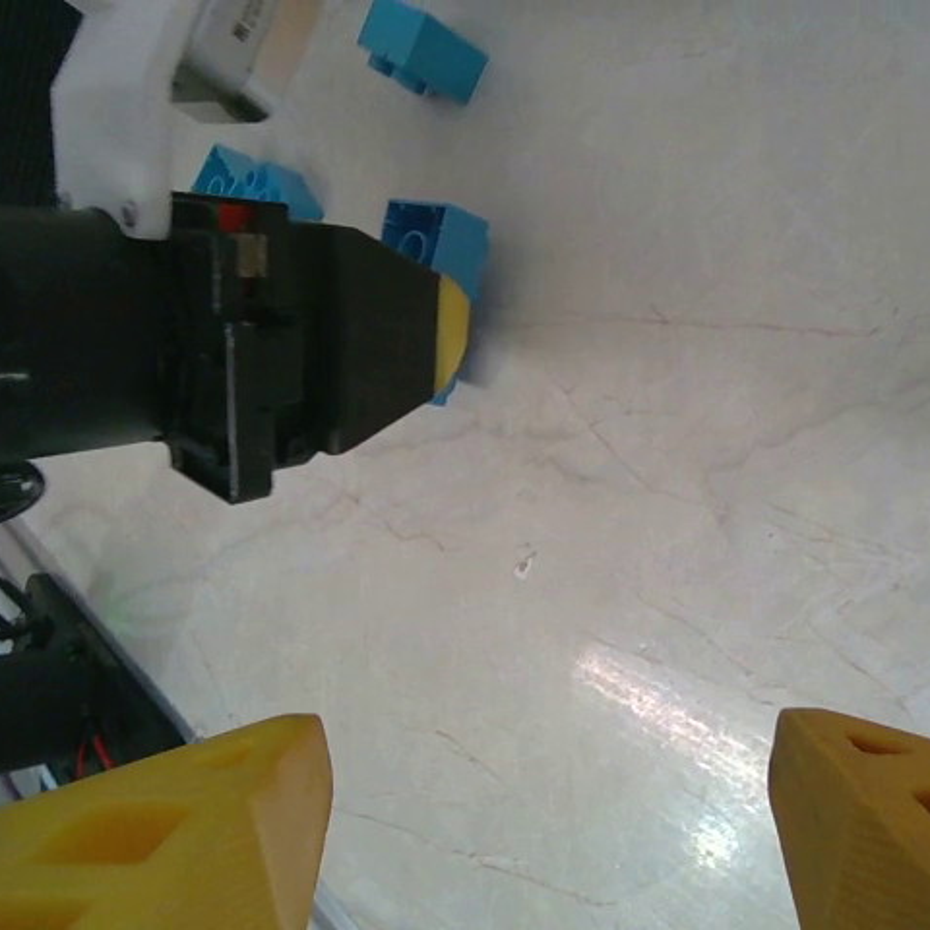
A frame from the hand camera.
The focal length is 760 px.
Tell me the distance from the camera to the blue brick at <413, 47>. Round it. Answer: 0.26 m
If you want to line up with the blue brick at <413, 47>, is it a left or a right move? Answer: left
wrist cam says up or down from the gripper axis for the blue brick at <413, 47>? Answer: up
